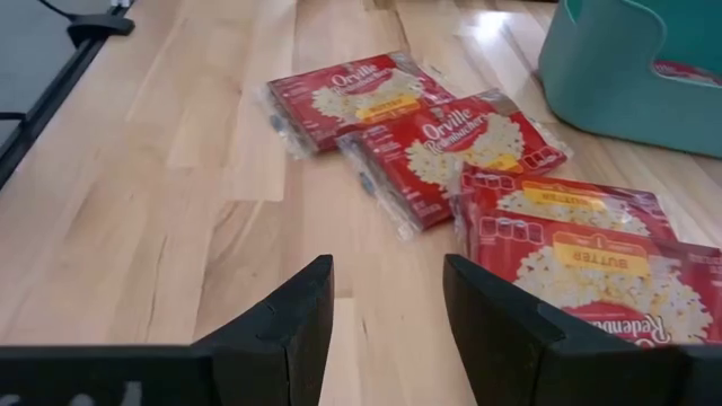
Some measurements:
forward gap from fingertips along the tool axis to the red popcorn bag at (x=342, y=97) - 25.5cm
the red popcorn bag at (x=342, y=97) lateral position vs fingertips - Left 2.7cm
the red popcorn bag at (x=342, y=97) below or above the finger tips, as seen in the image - Above
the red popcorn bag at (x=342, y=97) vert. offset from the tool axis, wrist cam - Up 2.9cm
